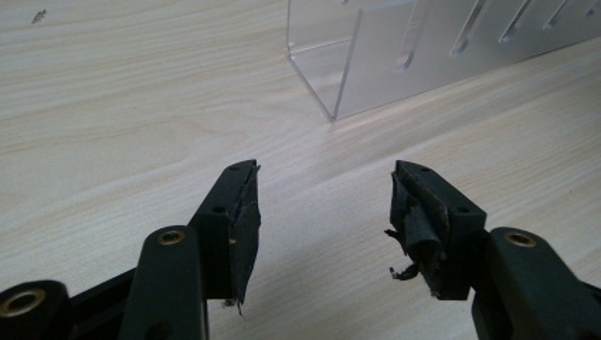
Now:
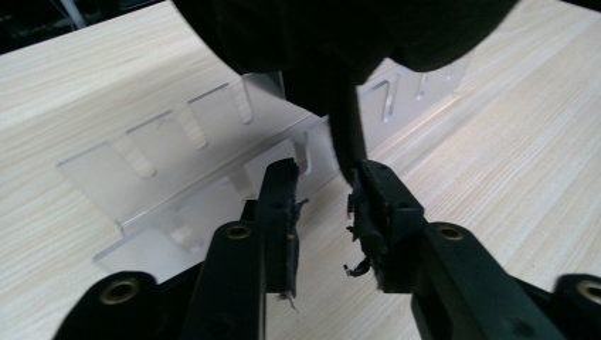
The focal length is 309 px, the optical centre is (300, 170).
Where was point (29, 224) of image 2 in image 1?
[193, 32]
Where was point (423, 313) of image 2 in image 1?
on the gripper
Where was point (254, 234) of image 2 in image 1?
on the gripper
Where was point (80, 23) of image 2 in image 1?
out of view
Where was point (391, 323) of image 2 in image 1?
[570, 201]
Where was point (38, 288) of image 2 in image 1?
[209, 83]
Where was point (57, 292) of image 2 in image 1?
[227, 91]
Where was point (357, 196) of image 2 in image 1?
on the gripper
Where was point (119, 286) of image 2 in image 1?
on the gripper
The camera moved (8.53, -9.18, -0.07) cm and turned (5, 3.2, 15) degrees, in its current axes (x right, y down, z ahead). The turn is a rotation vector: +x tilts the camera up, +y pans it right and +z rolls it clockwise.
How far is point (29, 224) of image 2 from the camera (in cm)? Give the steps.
Same point in image 1: (193, 32)
Lens distortion: small
Corrected for the turn = (193, 32) rotated by (-5, -3.2, -15) degrees = (148, 94)
Parallax in y = 94 - 224 = -130 px
Pixels from centre = 94 - 170 = -76 px
Depth = (focal length * move down - pixels from centre * move ahead) / parallax = (309 * (-9.18) - (-76) * (-0.07)) / (-130) = (-2836.62 - 5.32) / (-130) = -2841.94 / (-130) = 21.9 cm
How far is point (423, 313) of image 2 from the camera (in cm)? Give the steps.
Same point in image 1: it moves with the camera, so can't triangulate
Depth ≈ 7.4 cm
